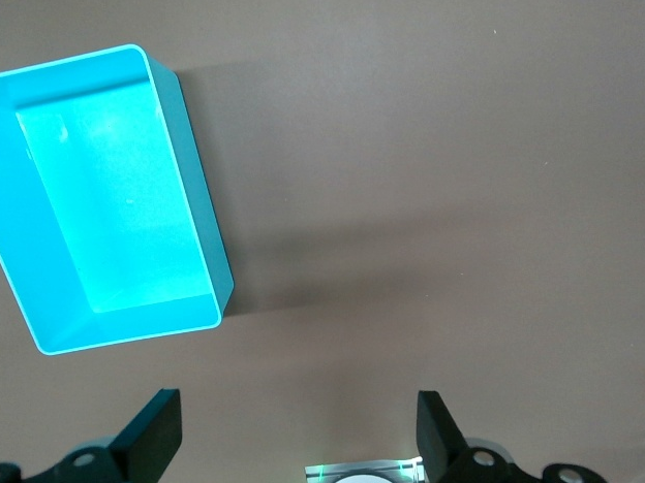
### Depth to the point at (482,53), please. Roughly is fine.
Looks like 487 mm.

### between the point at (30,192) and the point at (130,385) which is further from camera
The farther one is the point at (130,385).

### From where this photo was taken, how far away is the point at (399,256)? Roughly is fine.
Looks like 559 mm.

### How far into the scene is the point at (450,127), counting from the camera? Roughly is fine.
511 mm.

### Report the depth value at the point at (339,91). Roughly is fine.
Roughly 504 mm.

